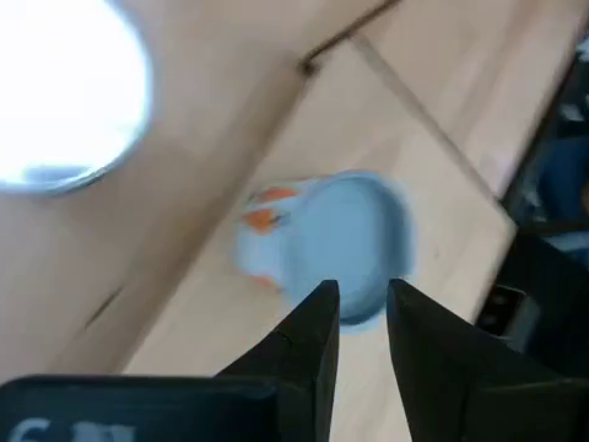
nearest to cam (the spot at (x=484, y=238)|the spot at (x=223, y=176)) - The spot at (x=223, y=176).
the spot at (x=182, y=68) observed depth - 22.1 cm.
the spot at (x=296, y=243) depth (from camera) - 16.1 cm.
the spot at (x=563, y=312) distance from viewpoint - 55.5 cm.
